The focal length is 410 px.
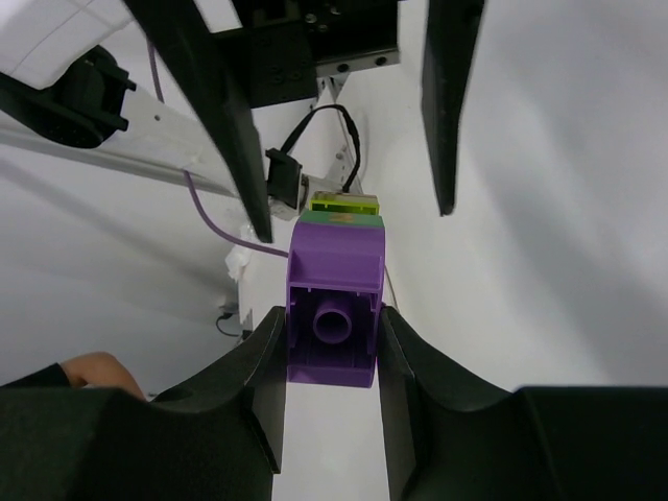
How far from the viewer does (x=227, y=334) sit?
4.925 feet

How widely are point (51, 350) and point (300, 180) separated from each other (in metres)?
1.411

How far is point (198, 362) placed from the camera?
5.754ft

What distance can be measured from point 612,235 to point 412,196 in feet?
0.835

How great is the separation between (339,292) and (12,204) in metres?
1.229

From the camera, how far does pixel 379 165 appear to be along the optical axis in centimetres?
60.4

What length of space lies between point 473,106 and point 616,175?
18.9cm

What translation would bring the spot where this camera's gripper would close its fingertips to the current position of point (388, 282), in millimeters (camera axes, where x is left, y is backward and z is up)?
(-64, -383, -13)

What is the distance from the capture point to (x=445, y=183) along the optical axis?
0.610ft

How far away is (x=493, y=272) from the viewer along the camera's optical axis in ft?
1.262

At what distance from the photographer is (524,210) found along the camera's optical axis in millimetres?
366

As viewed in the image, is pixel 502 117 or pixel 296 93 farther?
pixel 502 117

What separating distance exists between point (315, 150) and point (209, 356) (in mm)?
1232

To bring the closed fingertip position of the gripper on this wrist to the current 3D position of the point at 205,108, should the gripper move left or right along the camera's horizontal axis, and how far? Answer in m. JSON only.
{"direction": "left", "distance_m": 0.053}

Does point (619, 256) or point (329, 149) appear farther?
point (329, 149)

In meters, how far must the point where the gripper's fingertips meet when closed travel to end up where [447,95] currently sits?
0.101

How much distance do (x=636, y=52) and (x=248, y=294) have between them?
0.939m

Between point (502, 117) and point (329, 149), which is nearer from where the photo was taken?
point (502, 117)

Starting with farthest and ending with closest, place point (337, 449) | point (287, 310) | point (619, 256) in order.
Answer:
point (337, 449), point (619, 256), point (287, 310)

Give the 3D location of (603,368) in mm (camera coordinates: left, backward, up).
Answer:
(-183, -284, -79)

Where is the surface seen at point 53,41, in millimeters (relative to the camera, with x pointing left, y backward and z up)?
(214, -303, 160)

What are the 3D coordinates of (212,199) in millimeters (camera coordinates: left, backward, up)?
(345, -1094, 149)

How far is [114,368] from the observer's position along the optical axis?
3.066 ft

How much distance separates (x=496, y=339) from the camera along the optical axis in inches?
14.56

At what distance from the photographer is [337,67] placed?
212mm

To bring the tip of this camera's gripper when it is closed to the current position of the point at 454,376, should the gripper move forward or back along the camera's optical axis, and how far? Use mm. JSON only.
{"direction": "back", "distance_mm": 66}

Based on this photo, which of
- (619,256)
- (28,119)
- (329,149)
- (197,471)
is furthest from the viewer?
(329,149)
